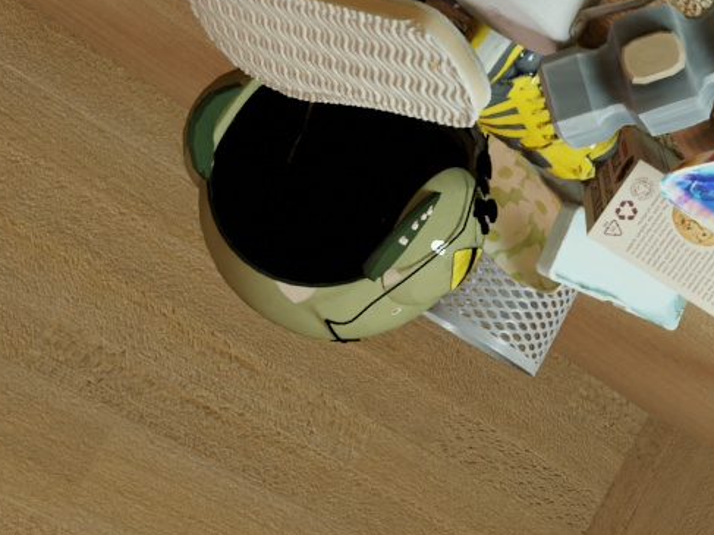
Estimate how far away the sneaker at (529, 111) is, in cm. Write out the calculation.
Edge pixels: (471, 47), (616, 139)
Physical size across the line of sight ≈ 11.0 cm
Apparent size = √((616 − 471)² + (139 − 47)²) = 172 px
Focal length ≈ 1350 px
Depth = focal length × physical size ÷ apparent size = 1350 × 11.0 ÷ 172 = 86.3 cm
